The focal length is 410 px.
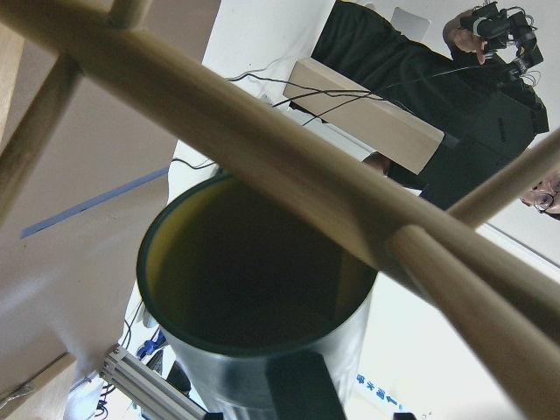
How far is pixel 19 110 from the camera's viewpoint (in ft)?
0.87

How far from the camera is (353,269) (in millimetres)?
170

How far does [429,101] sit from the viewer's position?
126.3 cm

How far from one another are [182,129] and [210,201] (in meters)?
0.05

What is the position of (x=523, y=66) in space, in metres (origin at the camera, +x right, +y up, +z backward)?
(0.524, 0.313, -0.873)

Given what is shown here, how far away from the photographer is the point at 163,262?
15.6 centimetres

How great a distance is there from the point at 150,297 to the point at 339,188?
0.07 m

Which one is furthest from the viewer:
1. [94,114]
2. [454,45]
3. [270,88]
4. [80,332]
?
[454,45]

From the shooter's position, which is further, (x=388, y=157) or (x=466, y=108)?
(x=466, y=108)

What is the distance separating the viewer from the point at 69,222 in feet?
1.26

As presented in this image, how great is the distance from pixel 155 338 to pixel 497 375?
136.2cm

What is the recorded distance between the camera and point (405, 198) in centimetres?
11.2

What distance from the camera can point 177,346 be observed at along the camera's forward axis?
12.2 cm

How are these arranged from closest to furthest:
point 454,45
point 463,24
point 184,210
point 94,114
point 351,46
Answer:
point 184,210 → point 94,114 → point 463,24 → point 454,45 → point 351,46

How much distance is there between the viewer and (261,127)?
0.383 feet

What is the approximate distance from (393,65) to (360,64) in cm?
10.2

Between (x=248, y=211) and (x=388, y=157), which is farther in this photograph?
(x=388, y=157)

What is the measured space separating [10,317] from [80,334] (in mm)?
172

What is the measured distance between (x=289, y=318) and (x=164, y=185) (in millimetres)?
355

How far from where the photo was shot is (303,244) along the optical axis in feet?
0.61

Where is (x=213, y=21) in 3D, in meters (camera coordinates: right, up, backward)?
(-0.066, 0.190, -0.404)

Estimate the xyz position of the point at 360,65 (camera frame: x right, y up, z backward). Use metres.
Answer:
(0.254, 0.469, -1.297)

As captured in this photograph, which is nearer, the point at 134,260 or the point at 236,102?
the point at 236,102
